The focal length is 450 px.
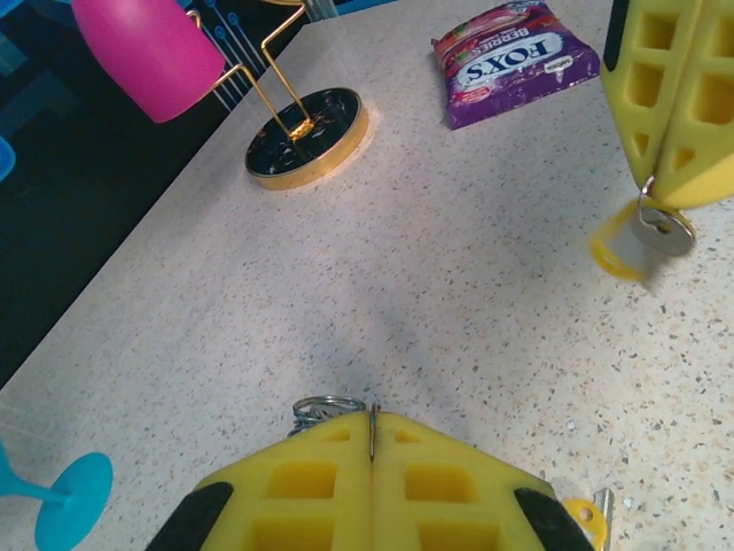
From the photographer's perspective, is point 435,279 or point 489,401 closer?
point 489,401

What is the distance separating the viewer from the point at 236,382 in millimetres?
356

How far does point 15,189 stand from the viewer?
50.0 centimetres

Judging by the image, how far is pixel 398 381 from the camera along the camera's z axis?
0.967ft

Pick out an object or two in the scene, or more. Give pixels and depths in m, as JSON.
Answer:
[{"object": "yellow-tagged key", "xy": [663, 230], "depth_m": 0.120}]

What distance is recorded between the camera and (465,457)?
72mm

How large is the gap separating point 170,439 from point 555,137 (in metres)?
0.394

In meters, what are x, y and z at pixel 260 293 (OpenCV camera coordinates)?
(-0.097, 0.017, 0.408)

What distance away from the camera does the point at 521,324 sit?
0.923 ft

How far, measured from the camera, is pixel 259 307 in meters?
0.397

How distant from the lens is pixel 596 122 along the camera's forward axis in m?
0.355

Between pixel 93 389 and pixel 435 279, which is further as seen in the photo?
pixel 93 389

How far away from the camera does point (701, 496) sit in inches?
7.71

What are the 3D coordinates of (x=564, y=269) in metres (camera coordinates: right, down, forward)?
(0.129, -0.004, 0.291)

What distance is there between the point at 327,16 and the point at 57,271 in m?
0.607

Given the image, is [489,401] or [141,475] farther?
[141,475]

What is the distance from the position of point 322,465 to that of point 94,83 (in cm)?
64.3

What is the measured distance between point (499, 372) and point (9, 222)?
0.549 m
